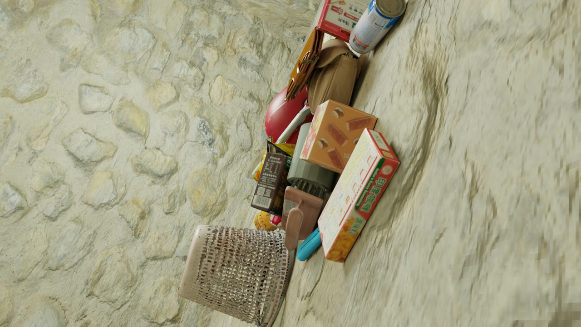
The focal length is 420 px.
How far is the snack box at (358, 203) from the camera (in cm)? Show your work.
Edges: (385, 139), (324, 257)
Actual size parallel to the image plane ≈ 16.5 cm
Size in pixels = √((385 - 324)² + (257 - 139)²) = 133 px
Depth = focal length × actual size / size in pixels = 420 × 16.5 / 133 = 52.1 cm
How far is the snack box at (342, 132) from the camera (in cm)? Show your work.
Edges: (349, 106), (325, 168)
Actual size parallel to the image plane ≈ 10.3 cm
Size in pixels = √((349 - 325)² + (168 - 106)²) = 66 px
Depth = focal length × actual size / size in pixels = 420 × 10.3 / 66 = 65.5 cm
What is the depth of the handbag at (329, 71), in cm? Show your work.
Edges: (335, 39), (313, 112)
Actual size parallel to the image plane ≈ 16.0 cm
Size in pixels = √((335 - 313)² + (112 - 39)²) = 76 px
Depth = focal length × actual size / size in pixels = 420 × 16.0 / 76 = 88.4 cm
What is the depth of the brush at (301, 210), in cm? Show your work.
Edges: (312, 183), (286, 249)
Actual size parallel to the image plane ≈ 12.1 cm
Size in pixels = √((312 - 286)² + (249 - 183)²) = 71 px
Depth = focal length × actual size / size in pixels = 420 × 12.1 / 71 = 71.6 cm
